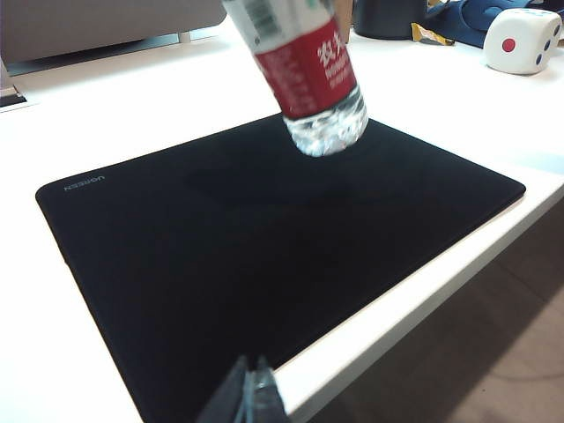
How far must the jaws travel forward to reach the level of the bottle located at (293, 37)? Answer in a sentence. For the fingertips to be even with the bottle, the arm must advance 21 centimetres.
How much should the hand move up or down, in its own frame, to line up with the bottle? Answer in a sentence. In the tool frame, the up-or-down offset from the tool line to the bottle is 5 centimetres up.
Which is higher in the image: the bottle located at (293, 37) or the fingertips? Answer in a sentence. The bottle located at (293, 37) is higher in the image.
